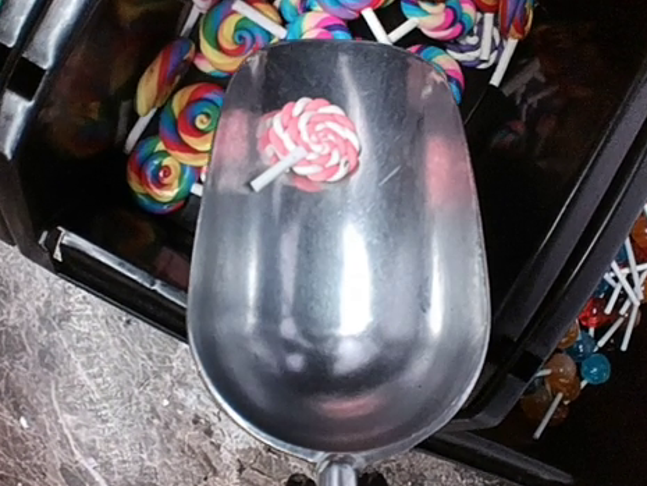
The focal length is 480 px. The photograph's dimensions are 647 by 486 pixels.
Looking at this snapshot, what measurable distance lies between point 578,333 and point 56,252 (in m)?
0.197

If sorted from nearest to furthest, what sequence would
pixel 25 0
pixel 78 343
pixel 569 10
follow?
pixel 25 0 → pixel 569 10 → pixel 78 343

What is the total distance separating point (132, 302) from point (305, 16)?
0.098 m

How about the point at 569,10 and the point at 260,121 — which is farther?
the point at 569,10

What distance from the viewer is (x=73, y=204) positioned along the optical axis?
12.3 cm

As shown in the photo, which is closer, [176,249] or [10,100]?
[10,100]

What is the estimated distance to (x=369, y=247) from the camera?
97 mm

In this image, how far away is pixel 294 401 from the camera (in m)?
0.084

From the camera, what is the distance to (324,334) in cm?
9.1

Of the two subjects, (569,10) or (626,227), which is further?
(569,10)

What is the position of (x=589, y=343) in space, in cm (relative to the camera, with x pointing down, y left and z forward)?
(4.4, -11.7, 18.4)

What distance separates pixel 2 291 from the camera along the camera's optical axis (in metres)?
0.152

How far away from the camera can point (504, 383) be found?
10.8 centimetres

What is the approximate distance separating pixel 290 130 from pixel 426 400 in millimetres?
64

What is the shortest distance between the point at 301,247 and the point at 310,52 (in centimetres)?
5.0

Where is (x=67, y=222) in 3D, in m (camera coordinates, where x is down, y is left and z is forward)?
(-0.006, 0.070, 0.117)

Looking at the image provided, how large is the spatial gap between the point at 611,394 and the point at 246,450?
16.0 cm

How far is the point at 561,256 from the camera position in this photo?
0.102 metres

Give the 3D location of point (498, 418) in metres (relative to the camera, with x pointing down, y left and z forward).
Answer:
(0.045, -0.045, 0.111)

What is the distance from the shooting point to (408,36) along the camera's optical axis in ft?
0.471

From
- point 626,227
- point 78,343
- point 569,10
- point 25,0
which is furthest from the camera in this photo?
point 78,343

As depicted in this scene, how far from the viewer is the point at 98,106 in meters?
0.106

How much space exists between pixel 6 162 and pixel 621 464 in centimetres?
23.0
